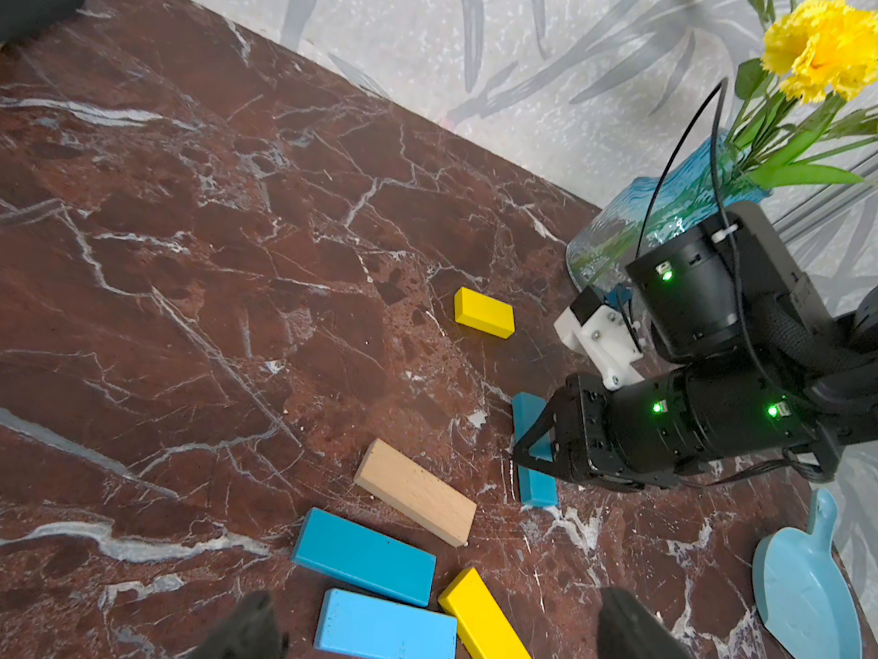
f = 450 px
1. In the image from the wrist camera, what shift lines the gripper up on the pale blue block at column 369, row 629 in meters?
left 0.039; down 0.166
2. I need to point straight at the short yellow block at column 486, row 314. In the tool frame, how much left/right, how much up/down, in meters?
right 0.050; down 0.075
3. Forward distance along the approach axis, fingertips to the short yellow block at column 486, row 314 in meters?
0.344
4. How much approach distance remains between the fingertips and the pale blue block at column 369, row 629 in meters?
0.107
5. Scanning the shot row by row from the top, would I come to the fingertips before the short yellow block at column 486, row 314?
no
